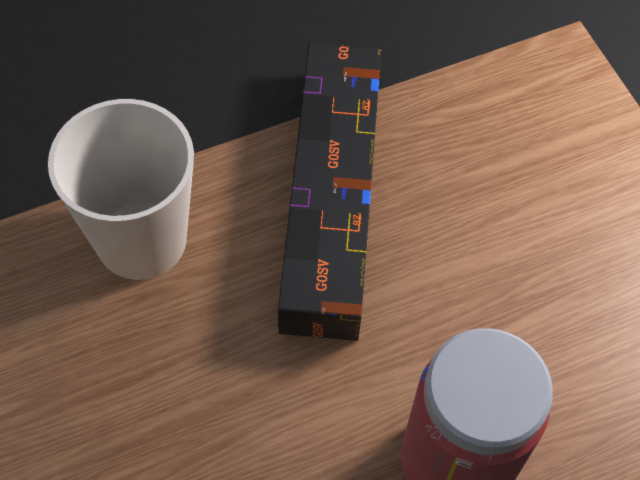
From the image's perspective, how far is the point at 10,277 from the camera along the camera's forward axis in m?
0.649

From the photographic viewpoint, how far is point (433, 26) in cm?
74.7

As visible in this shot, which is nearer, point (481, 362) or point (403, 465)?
point (481, 362)

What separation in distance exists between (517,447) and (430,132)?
264 mm

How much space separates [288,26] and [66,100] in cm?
15.6

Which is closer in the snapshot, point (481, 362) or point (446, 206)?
point (481, 362)

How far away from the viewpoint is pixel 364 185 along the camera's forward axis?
0.644m

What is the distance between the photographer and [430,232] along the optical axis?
67.0 centimetres

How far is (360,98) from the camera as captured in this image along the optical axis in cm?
67.4

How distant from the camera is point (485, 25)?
0.749 m

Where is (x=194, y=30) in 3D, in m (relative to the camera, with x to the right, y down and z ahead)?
(-0.084, -0.141, 0.741)

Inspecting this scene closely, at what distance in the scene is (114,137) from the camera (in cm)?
62.1

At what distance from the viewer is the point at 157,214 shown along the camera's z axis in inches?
22.57

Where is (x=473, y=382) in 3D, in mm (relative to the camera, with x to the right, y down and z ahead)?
(70, 65, 502)

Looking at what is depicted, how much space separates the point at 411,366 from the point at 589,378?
0.101m

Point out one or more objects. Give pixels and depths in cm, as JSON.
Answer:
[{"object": "cup", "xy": [127, 179], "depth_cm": 65.2}, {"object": "box", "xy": [330, 194], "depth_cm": 64.1}]

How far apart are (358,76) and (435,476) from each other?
26.1 cm

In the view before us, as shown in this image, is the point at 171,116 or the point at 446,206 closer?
the point at 171,116
